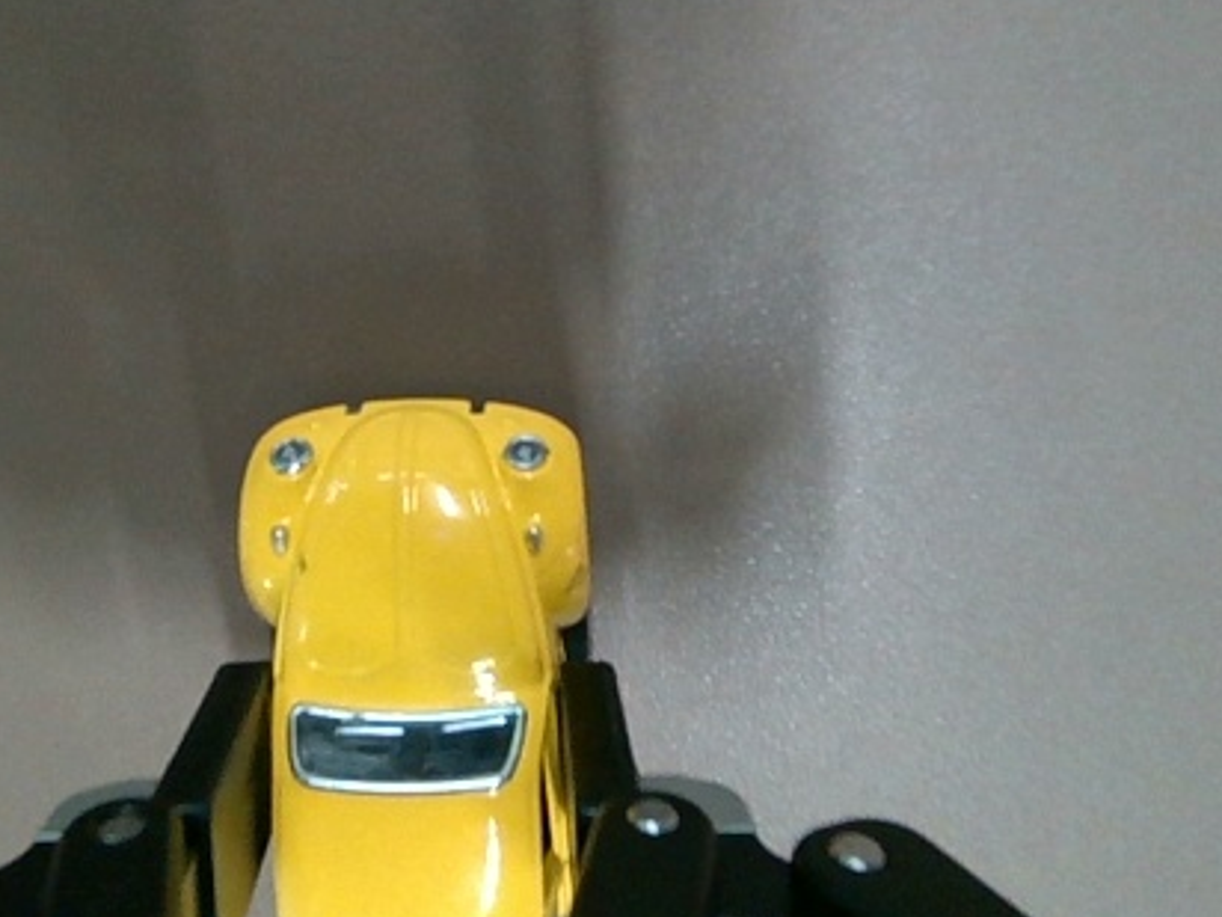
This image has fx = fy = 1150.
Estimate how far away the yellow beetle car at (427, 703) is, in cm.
13.6
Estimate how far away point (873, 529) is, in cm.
16.5
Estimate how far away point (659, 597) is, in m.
0.169
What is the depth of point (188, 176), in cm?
16.2
